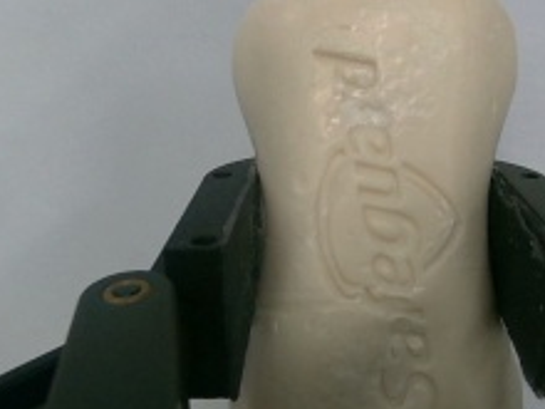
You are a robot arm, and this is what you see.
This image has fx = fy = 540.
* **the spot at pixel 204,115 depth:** 0.171 m.
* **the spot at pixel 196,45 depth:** 0.175 m.
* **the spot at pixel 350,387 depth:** 0.075 m.
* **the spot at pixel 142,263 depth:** 0.166 m.
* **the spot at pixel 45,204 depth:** 0.172 m.
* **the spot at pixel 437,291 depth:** 0.075 m.
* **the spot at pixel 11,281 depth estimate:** 0.169 m.
